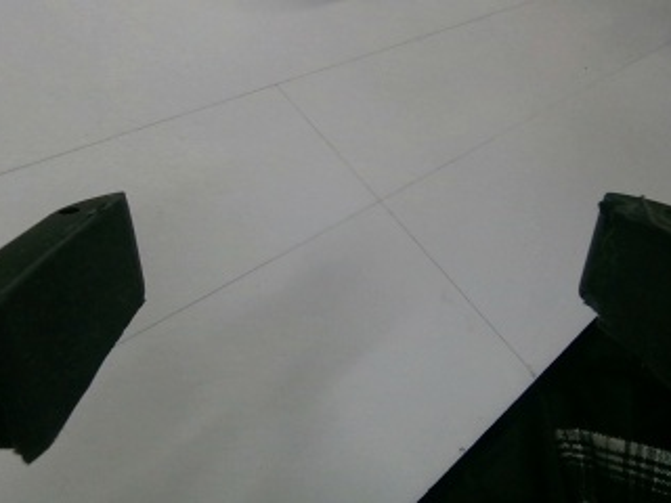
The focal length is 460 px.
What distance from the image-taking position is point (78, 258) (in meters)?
0.071

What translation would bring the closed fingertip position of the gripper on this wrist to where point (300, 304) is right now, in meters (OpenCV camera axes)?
(-0.018, 0.027, 0.083)

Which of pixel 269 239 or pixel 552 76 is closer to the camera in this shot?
pixel 269 239

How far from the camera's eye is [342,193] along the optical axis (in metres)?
0.226

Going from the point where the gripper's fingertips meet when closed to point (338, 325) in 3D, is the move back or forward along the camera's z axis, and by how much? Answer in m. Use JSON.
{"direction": "forward", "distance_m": 0.082}

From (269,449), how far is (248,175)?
0.123m

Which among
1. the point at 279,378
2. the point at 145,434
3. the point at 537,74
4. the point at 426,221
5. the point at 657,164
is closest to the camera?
the point at 145,434

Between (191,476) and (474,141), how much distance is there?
0.226m

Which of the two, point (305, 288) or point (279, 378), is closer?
point (279, 378)

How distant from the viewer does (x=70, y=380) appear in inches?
2.76

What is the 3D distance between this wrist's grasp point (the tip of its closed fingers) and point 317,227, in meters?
0.106

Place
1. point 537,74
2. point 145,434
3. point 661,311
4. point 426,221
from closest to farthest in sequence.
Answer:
point 661,311 → point 145,434 → point 426,221 → point 537,74

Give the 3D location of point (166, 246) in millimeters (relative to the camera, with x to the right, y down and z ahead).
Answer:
(-71, -2, 190)

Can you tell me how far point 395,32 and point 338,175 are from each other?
14.0 cm

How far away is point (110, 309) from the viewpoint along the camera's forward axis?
0.081 meters

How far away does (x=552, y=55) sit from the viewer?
341 millimetres

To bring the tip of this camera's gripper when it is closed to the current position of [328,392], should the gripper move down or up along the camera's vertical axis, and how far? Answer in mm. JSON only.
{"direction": "down", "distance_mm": 59}

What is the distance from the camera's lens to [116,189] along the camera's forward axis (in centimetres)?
19.8

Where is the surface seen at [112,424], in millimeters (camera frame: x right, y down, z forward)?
(-75, 58, 151)

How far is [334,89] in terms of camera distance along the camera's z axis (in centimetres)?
26.5

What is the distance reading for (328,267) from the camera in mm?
203

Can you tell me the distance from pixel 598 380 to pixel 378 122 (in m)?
0.172

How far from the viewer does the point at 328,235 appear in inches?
8.33

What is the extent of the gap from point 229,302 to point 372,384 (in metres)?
0.066

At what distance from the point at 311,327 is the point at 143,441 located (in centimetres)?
7.2

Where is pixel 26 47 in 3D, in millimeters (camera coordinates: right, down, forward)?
(-156, -103, 227)
